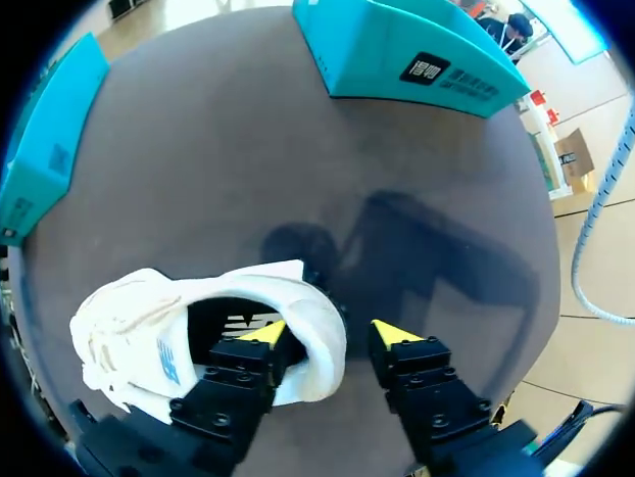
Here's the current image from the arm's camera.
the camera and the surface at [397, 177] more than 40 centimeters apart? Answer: no
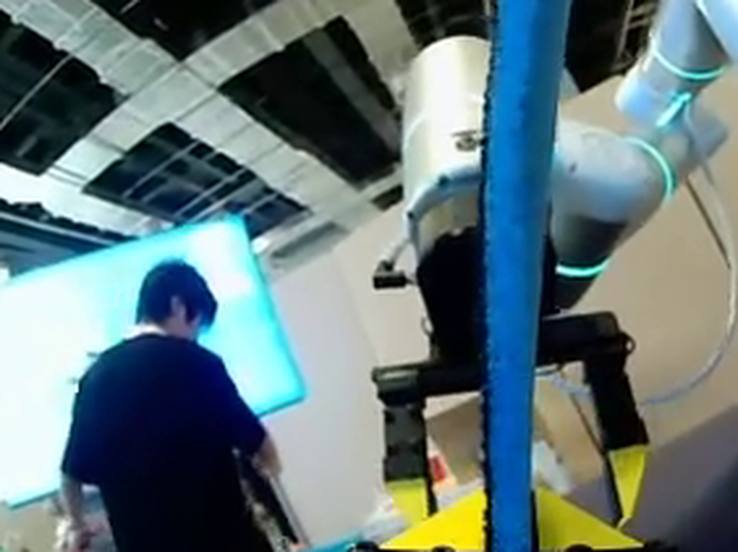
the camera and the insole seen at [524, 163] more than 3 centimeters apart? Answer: yes
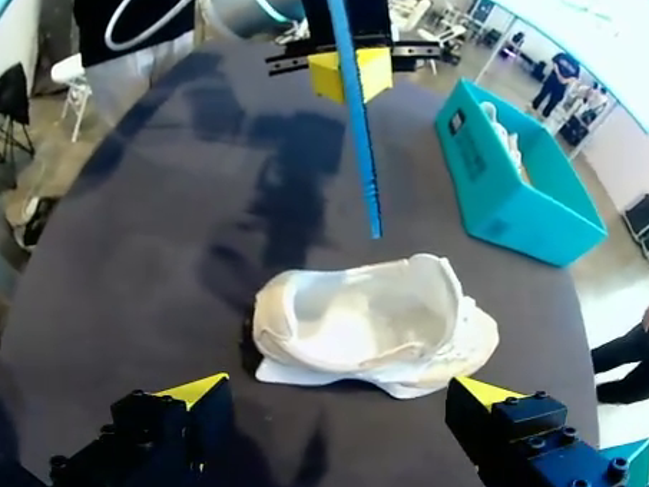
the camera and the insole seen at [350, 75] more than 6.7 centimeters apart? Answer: yes
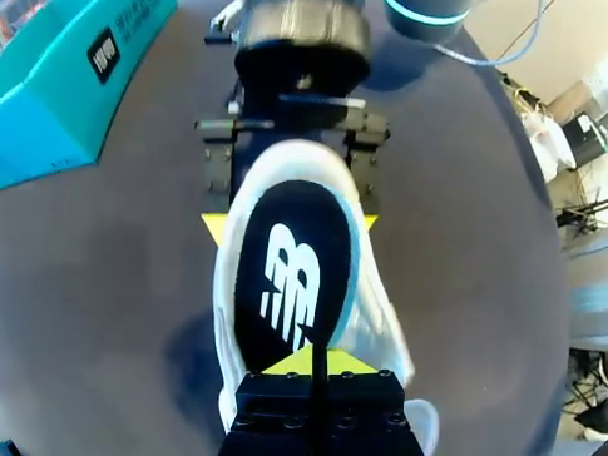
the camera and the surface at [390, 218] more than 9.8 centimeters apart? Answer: yes
